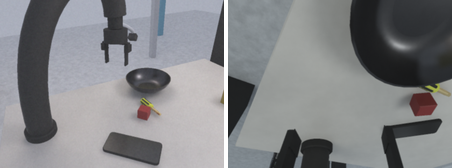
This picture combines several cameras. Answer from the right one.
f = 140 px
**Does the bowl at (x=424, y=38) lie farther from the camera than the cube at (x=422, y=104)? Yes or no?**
no

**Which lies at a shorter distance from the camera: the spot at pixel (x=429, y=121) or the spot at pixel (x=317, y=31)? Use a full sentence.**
Looking at the spot at pixel (x=429, y=121) and the spot at pixel (x=317, y=31), what sits nearer the lens is the spot at pixel (x=317, y=31).

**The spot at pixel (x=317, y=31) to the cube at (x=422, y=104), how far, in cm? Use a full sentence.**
From the spot at pixel (x=317, y=31) to the cube at (x=422, y=104) it is 20.8 centimetres.

